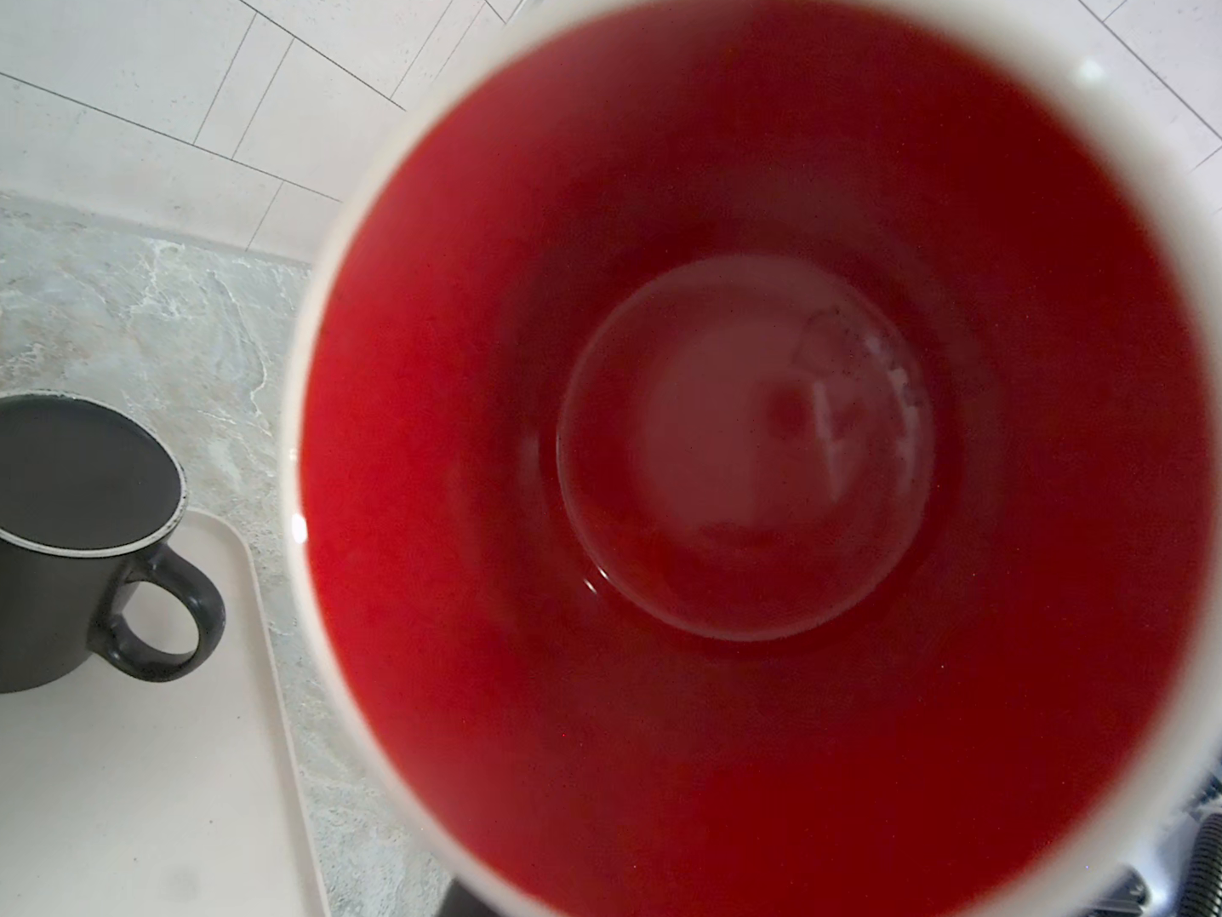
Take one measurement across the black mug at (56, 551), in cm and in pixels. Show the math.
Real size ≈ 11.9 cm
Edges: (45, 393), (66, 674)
Apparent size = √((66 - 45)² + (674 - 393)²) = 282 px
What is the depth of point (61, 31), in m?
0.391
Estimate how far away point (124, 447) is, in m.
0.252
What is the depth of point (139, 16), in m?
0.413
